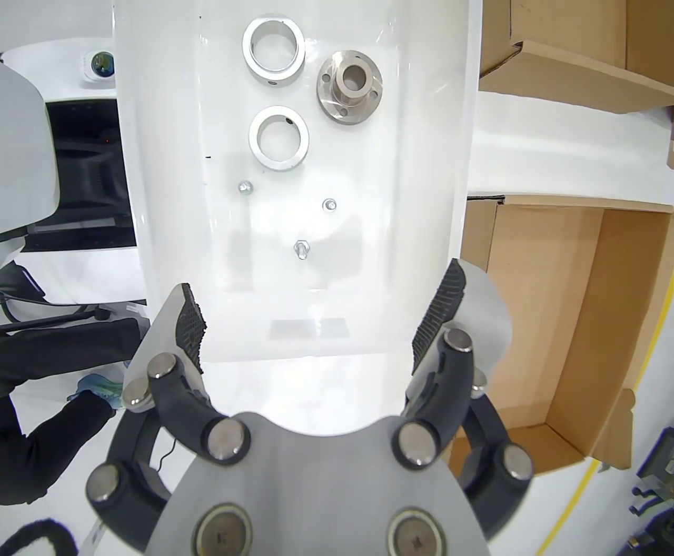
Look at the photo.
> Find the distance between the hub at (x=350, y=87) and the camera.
Roughly 20.0 centimeters
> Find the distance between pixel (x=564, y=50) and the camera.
Roughly 15.7 centimeters
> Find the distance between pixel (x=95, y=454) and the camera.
Roughly 107.0 centimeters
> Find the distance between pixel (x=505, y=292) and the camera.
Roughly 27.9 centimeters
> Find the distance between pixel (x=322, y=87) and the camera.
Roughly 20.5 centimeters
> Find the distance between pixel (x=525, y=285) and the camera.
Roughly 28.0 centimeters
